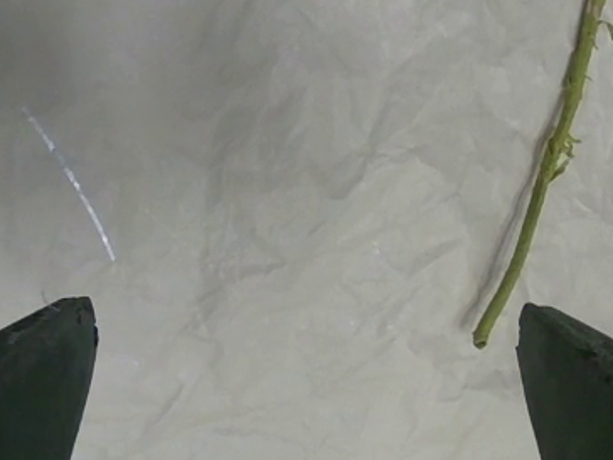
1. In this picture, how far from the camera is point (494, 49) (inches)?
8.8 in
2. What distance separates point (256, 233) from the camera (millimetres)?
213 mm
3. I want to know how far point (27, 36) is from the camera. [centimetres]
16.8 cm
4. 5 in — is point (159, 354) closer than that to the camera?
no
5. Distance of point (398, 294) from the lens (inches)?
9.6 in
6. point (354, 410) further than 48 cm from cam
no
